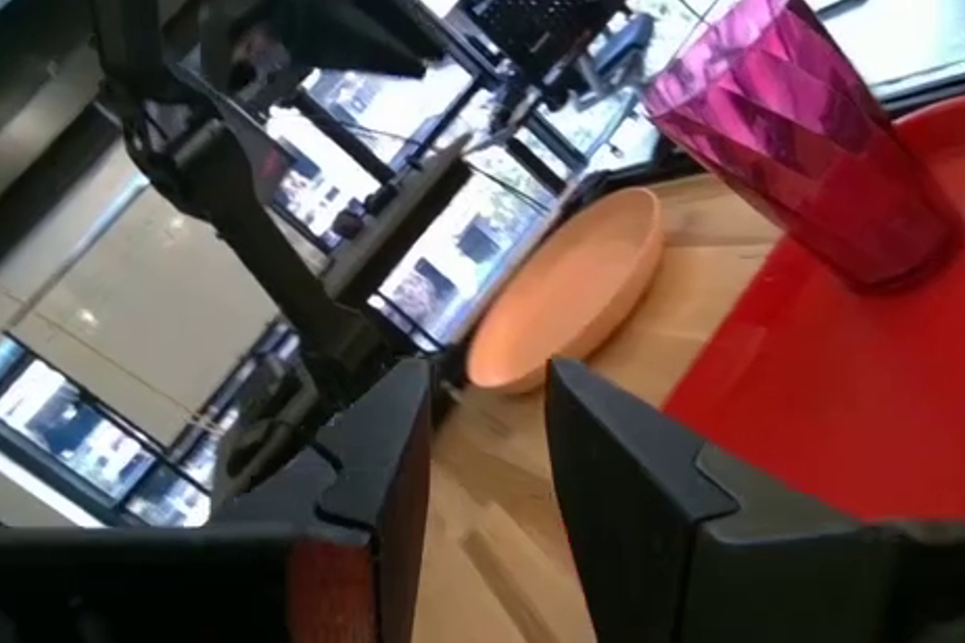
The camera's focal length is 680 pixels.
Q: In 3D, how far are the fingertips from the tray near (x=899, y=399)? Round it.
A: Close to 29 cm.
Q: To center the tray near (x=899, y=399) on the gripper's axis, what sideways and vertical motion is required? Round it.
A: Move 21 cm to the right and 11 cm down.
